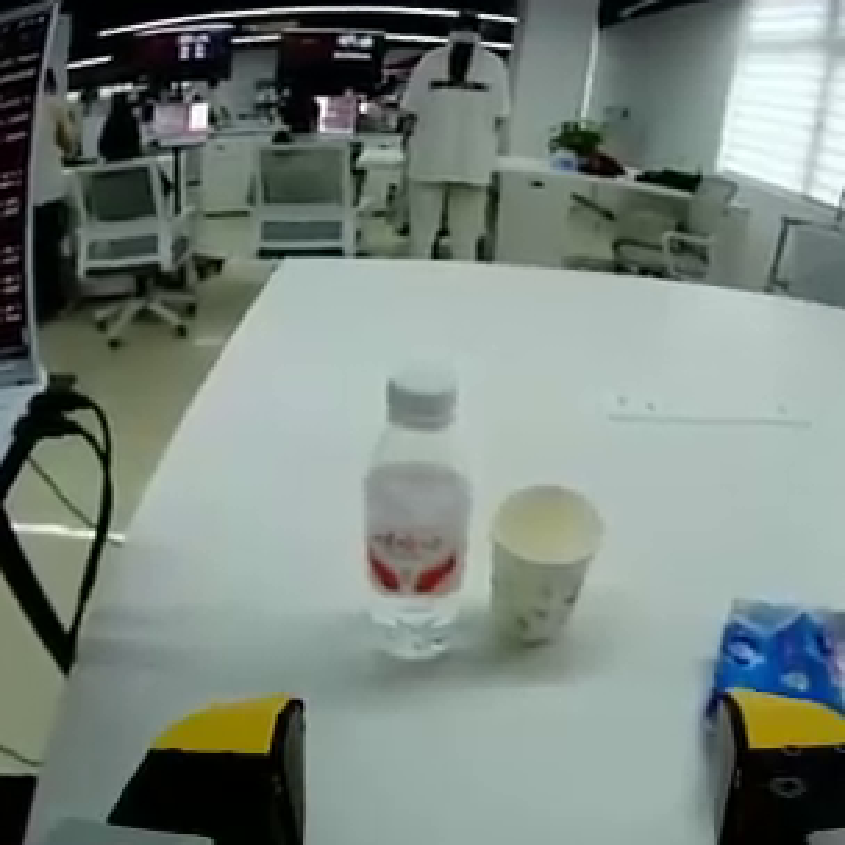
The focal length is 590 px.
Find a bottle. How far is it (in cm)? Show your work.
Position in the image: (418, 490)
Edge pixels: (368, 512), (468, 512)
Apparent size = 468 - 368 = 100 px
Actual size ~ 5.0 cm
Depth = focal length * actual size / apparent size = 590 * 5.0 / 100 = 29.5 cm
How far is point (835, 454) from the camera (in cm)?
63.5
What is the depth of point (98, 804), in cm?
21.3
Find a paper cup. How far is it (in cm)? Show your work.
Position in the image: (548, 529)
Edge pixels: (547, 487), (547, 640)
Apparent size = 640 - 487 = 153 px
Actual size ~ 9.7 cm
Depth = focal length * actual size / apparent size = 590 * 9.7 / 153 = 37.4 cm
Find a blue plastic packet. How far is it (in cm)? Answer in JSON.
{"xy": [801, 654], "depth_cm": 32.4}
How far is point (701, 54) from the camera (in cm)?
441.3
